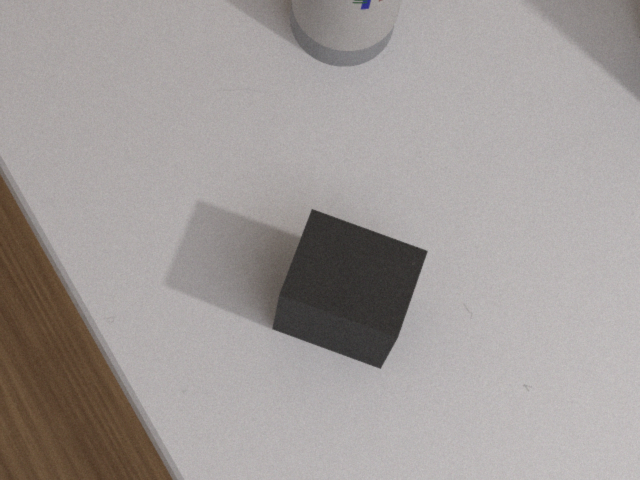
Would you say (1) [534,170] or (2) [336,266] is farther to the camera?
(1) [534,170]

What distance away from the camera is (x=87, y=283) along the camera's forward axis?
0.538 metres

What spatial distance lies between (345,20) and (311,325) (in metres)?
0.119

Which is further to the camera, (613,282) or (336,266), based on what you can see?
(613,282)

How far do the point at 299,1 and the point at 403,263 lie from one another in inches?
4.72

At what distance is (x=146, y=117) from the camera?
0.561 metres

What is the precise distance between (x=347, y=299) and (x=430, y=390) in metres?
0.065

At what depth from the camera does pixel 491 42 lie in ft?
1.920

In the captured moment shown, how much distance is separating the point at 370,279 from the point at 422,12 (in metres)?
0.145

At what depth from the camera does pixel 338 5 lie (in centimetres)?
52.7

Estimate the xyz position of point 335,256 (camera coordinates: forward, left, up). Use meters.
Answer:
(0.498, -0.006, -0.006)

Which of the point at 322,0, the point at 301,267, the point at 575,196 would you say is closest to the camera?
the point at 301,267

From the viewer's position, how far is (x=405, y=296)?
0.496m

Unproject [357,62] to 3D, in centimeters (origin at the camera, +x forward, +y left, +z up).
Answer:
(57.4, -1.5, 7.3)

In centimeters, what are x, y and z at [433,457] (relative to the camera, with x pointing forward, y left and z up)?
(52.8, -4.3, -8.3)

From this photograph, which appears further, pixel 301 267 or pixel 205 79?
pixel 205 79

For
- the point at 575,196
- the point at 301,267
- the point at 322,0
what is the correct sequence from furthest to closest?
the point at 575,196 → the point at 322,0 → the point at 301,267

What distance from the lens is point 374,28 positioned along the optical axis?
1.797 ft

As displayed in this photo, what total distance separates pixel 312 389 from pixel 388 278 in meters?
0.062

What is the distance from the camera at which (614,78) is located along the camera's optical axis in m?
0.585

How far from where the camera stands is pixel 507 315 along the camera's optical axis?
548 millimetres

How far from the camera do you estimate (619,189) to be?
1.867 ft

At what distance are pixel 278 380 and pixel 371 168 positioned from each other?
0.096 metres
